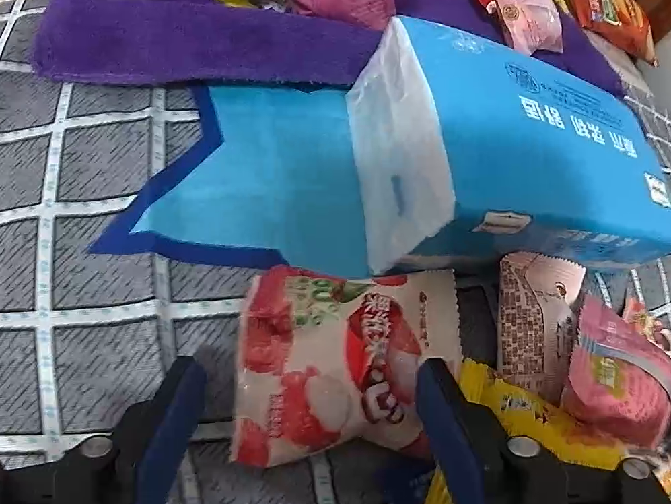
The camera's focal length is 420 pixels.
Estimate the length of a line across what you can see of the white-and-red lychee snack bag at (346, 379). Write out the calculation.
Real span ≈ 4.9 cm
Opposite edges: (345, 442), (350, 280)
Apparent span = √((350 - 345)² + (442 - 280)²) = 162 px
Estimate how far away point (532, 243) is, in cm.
12.8
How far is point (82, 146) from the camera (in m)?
0.138
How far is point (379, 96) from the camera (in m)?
0.148
